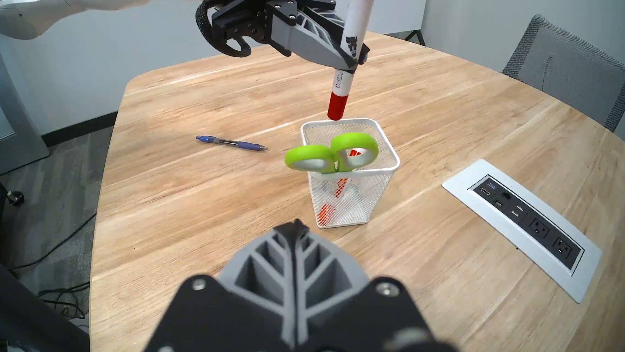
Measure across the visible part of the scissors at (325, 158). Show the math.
Real span ≈ 7.5 cm
Endpoints: (290, 168), (376, 144)
Span in pixels = sqrt((376 - 290)^2 + (168 - 144)^2) = 89 px
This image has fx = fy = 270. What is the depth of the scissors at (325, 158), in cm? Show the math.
Depth = focal length * real span / span in pixels = 270 * 7.5 / 89 = 22.8 cm
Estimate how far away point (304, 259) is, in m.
0.088
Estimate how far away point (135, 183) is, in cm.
41.3
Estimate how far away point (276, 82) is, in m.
0.691
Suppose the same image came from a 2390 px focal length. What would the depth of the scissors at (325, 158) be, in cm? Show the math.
Depth = focal length * real span / span in pixels = 2390 * 7.5 / 89 = 201.4 cm
